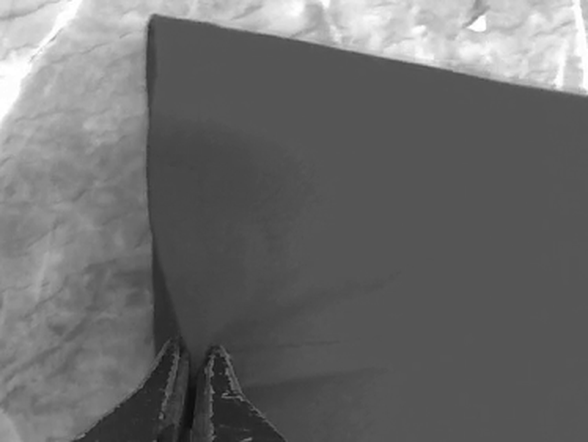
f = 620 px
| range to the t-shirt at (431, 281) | 20.1 centimeters. |
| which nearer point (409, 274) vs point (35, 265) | Point (35, 265). |
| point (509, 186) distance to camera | 21.3 centimeters. |
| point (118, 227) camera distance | 17.0 centimeters. |
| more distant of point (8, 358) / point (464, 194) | Point (464, 194). |
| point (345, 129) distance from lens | 19.2 centimeters. |
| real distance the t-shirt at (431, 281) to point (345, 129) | 5.5 centimeters. |
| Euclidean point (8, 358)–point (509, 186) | 16.5 centimeters. |
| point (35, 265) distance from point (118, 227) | 2.5 centimeters. |
